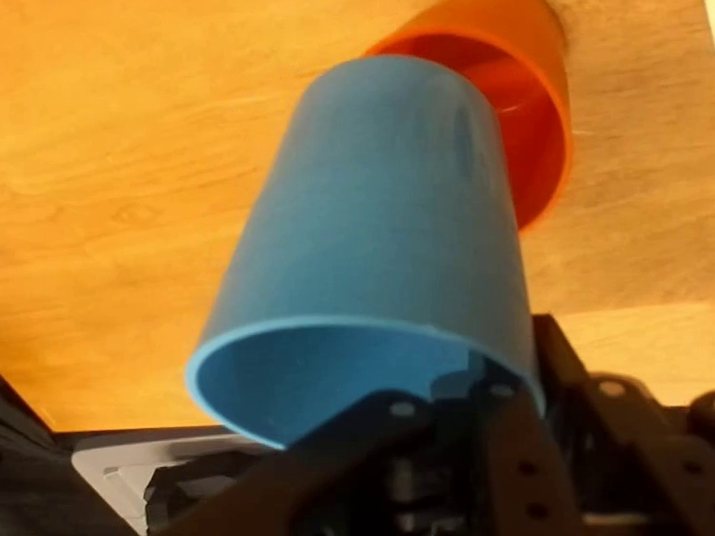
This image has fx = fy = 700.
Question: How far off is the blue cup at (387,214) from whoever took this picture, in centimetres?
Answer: ~14.2 cm.

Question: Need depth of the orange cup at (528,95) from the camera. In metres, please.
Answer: ~0.253 m.

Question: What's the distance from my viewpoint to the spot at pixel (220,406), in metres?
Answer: ~0.158 m.

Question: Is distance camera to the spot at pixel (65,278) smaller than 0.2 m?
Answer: No.

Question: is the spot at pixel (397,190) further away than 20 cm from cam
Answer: No.

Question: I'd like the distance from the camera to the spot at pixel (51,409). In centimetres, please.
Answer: ~56.6 cm.

